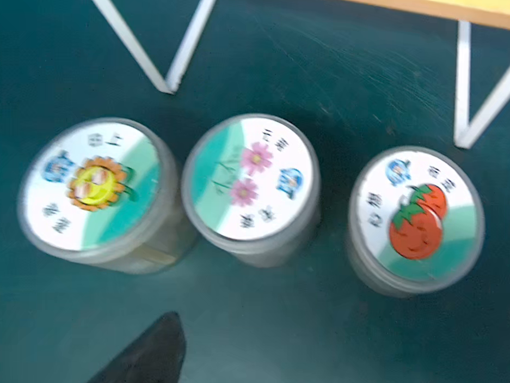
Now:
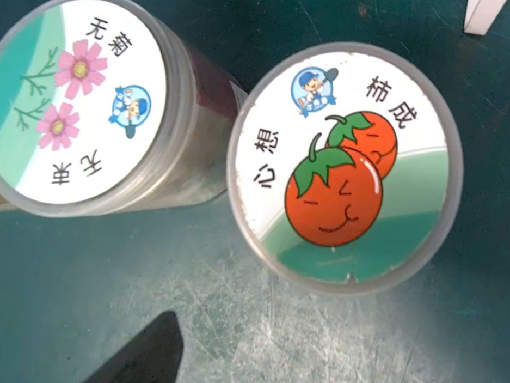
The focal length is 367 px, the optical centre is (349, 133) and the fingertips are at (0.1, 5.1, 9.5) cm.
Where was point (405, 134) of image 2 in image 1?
[450, 196]
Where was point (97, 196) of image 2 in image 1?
[271, 234]
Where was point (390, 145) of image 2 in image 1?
[443, 202]
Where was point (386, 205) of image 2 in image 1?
[445, 235]
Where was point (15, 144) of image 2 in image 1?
[214, 203]
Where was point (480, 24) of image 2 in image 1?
[467, 142]
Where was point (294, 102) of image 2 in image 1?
[387, 178]
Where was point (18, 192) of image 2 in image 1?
[217, 233]
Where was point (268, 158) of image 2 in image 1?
[375, 210]
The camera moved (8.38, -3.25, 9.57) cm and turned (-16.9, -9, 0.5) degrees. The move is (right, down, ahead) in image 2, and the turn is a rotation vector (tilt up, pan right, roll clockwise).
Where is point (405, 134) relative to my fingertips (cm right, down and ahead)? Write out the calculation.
Match in image 1: (450, 196)
Lens distortion: small
Without the rotation = (450, 196) rotated by (16.9, 9, -0.5) degrees = (515, 86)
Shift in x = 515 − 405 = 110 px
Pixels from centre = 515 − 349 = 166 px
Depth = (focal length × move right − pixels from centre × move ahead) ÷ shift = (367 × 8.38 − 166 × 9.57) ÷ 110 = (3075.46 − 1588.62) ÷ 110 = 1486.84 ÷ 110 = 13.5 cm
Right of the camera = (x − centre x) × depth ÷ focal length = (405 − 349) × 13.5 ÷ 367 = 2.1 cm
Down from the camera = (y − centre y) × depth ÷ focal length = (134 − 133) × 13.5 ÷ 367 = 0.0 cm
From the fingertips = (right, down, depth) − fingertips = (2.1, 0.0, 13.5) − (0.1, 5.1, 9.5) = (2.0, -5.1, 4.0) cm
Would closing now pinch that exact spot? no
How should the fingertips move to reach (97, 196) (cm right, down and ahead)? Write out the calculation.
Match in image 1: (271, 234)
Lens distortion: small
Without the rotation = (271, 234) rotated by (16.9, 9, -0.5) degrees = (332, 123)
Shift in x = 332 − 97 = 235 px
Pixels from centre = 332 − 349 = -17 px
Depth = (focal length × move right − pixels from centre × move ahead) ÷ shift = (367 × 8.38 − (-17) × 9.57) ÷ 235 = (3075.46 − (-162.69)) ÷ 235 = 3238.15 ÷ 235 = 13.8 cm
Right of the camera ≈ -9.5 cm
Down from the camera ≈ 2.2 cm
From the fingertips = (right, down, depth) − fingertips = (-9.5, 2.2, 13.8) − (0.1, 5.1, 9.5) = (-9.6, -2.9, 4.3) cm
Would closing now pinch that exact spot? no
